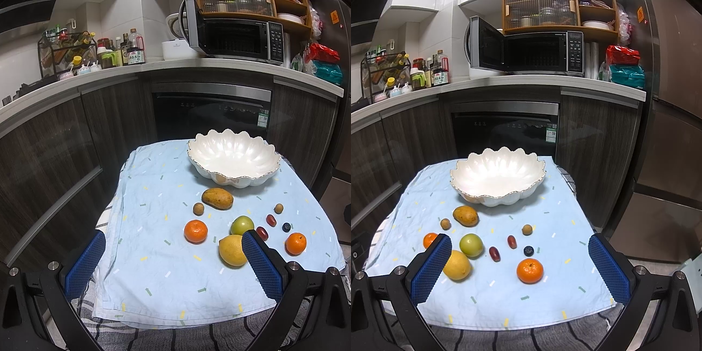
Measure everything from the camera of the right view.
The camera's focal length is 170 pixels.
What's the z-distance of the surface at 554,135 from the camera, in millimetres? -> about 693 mm
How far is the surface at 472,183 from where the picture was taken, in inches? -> about 20.2 in
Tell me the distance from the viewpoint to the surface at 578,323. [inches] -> about 7.1 in
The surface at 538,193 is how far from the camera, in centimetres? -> about 48.4 cm
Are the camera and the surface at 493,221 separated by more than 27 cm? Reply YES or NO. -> YES
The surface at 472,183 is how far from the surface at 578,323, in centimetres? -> about 47.2 cm
